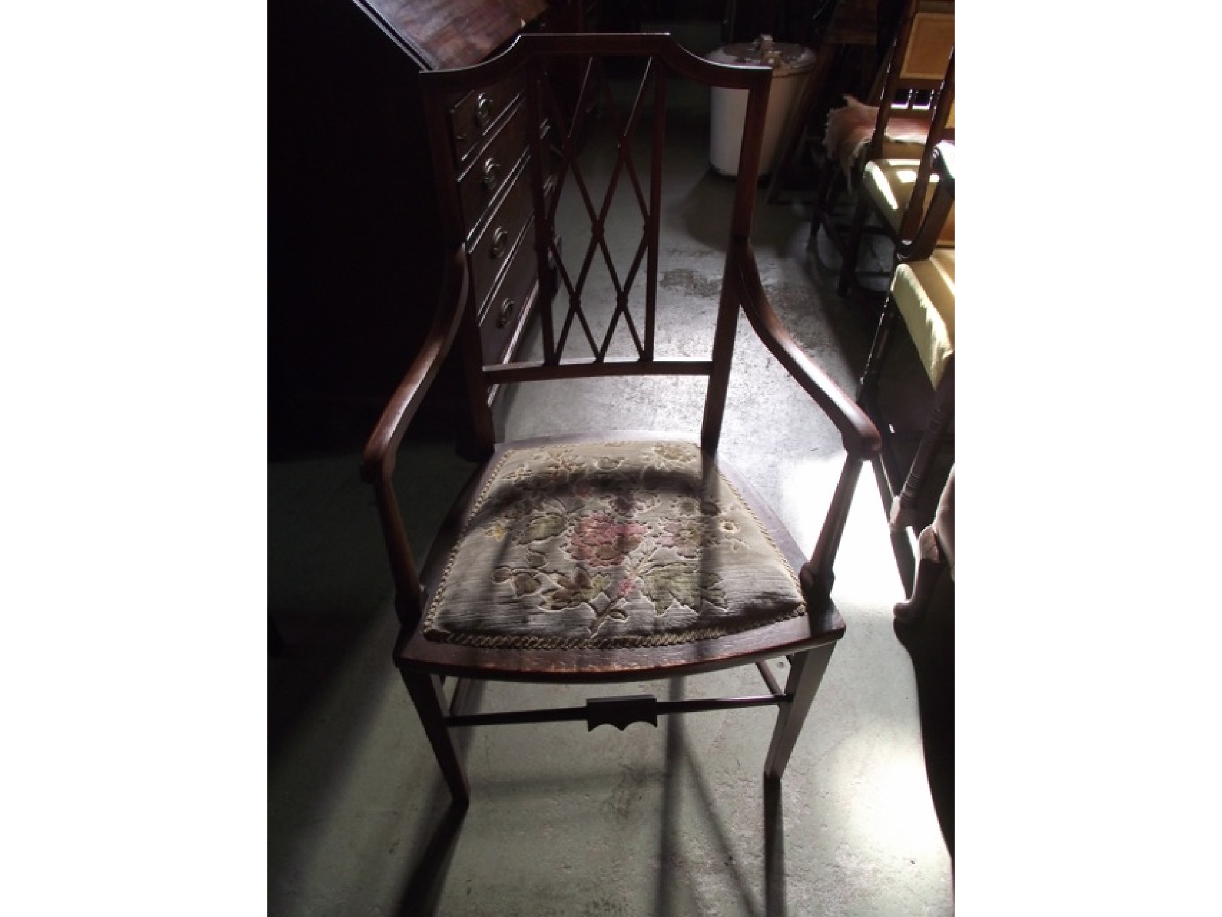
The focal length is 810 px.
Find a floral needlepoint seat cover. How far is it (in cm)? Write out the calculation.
Location: (611, 553)
Edge pixels: (450, 560), (776, 549)
Size in pixels = sqrt((776 - 450)^2 + (560 - 549)^2) = 326 px
True size: about 38.3 cm
Depth = focal length * true size / size in pixels = 810 * 38.3 / 326 = 95.2 cm
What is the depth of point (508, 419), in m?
1.804
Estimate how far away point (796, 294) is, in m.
2.277
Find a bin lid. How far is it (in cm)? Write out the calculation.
Location: (767, 55)
Edge pixels: (710, 53), (814, 58)
Size in pixels = sqrt((814 - 710)^2 + (58 - 53)^2) = 104 px
True size: about 35.2 cm
Depth = focal length * true size / size in pixels = 810 * 35.2 / 104 = 274.2 cm
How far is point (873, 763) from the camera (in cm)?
119.3
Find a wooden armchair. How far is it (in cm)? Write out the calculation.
Location: (601, 493)
Edge pixels: (595, 34), (620, 725)
Size in pixels = sqrt((620 - 595)^2 + (725 - 34)^2) = 691 px
True size: about 82.5 cm
Depth = focal length * true size / size in pixels = 810 * 82.5 / 691 = 96.7 cm
